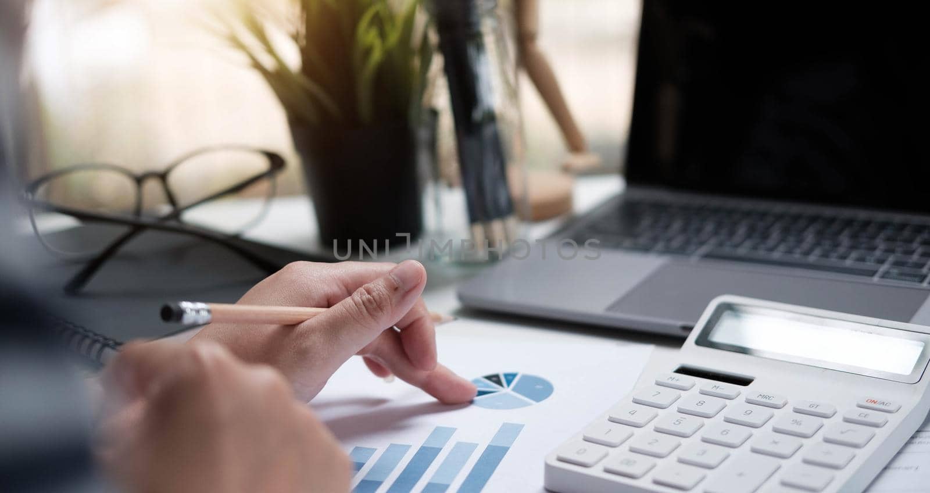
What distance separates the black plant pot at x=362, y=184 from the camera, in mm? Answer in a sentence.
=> Measured from the camera, the black plant pot at x=362, y=184 is 793 millimeters away.
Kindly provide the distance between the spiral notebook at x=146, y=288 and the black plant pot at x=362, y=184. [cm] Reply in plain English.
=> Straight-line distance, the spiral notebook at x=146, y=288 to the black plant pot at x=362, y=184: 15.3 centimeters.
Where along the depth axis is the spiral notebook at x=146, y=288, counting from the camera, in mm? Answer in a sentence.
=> The range from the camera to the spiral notebook at x=146, y=288 is 732 millimeters.
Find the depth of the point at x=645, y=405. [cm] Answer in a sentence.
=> Relative to the camera, the point at x=645, y=405 sits at a depth of 54.8 centimeters.
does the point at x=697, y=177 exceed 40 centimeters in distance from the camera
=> Yes
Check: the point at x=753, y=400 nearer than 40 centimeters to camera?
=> No
